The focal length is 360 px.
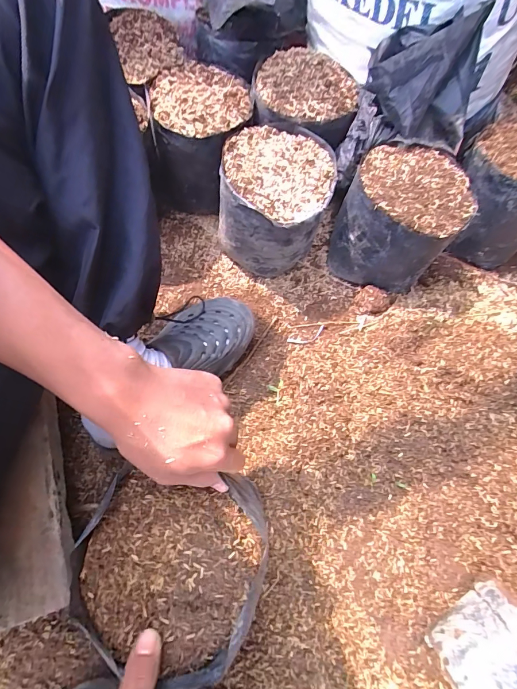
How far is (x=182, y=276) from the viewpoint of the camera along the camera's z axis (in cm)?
59.6

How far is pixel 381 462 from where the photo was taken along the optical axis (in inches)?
18.53

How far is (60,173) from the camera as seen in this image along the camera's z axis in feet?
0.965

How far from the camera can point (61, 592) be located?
35.7 centimetres

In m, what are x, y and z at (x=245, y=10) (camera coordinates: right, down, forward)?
(-0.019, -0.502, 0.540)

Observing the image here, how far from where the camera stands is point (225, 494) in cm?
33.2

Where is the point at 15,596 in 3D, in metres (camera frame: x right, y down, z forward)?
(-0.242, 0.251, 0.357)

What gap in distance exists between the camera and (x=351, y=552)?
456 millimetres

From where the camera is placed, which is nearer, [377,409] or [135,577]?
[135,577]

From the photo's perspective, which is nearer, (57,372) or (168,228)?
(57,372)

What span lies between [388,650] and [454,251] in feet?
1.978

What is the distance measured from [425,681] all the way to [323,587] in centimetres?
15.1

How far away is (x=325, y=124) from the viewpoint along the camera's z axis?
0.534 meters

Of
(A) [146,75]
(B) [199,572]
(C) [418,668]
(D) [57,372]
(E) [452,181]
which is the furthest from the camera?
(A) [146,75]

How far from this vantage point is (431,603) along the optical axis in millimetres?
442

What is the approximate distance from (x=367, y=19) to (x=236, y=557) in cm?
72.3

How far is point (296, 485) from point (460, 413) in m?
0.241

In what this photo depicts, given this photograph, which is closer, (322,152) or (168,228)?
(322,152)

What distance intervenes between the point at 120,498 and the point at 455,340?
48.2 centimetres

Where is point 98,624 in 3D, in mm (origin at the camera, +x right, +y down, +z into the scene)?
(-133, 233, 299)

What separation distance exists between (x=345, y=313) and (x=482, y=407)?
236 mm

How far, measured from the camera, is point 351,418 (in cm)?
46.3

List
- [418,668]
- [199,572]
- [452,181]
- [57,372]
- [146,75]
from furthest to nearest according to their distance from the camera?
1. [146,75]
2. [452,181]
3. [418,668]
4. [199,572]
5. [57,372]
